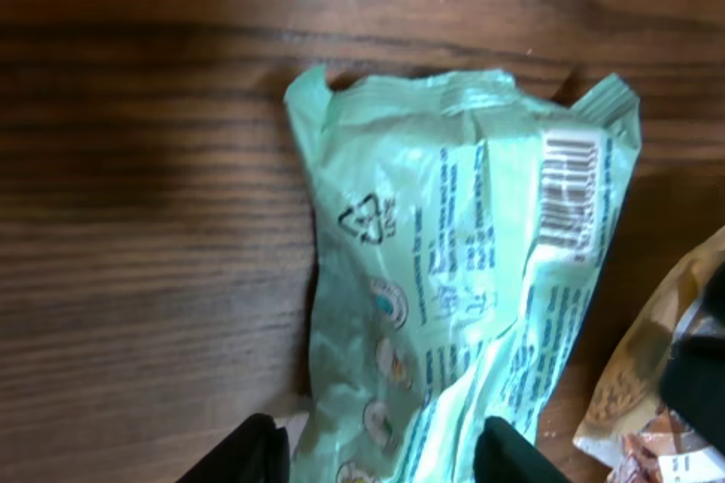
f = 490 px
Suppose the pale green packet at (469, 176) is dragged straight away from the recycling triangle marked LDPE. Which way does it move in the camera's view, left or right?

Right

Turning the picture a quarter turn counterclockwise, is the pale green packet at (469, 176) then below or above the recycling triangle marked LDPE?

Above

After exchanging the two side halves of this picture, would the right half contain the black barcode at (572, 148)?

No

Reading the photo row by row from the top, which of the recycling triangle marked LDPE or the black barcode would you reach first?

The black barcode

When listing objects in order starting from the image's right edge, does the black barcode come after or before the gripper?

Before

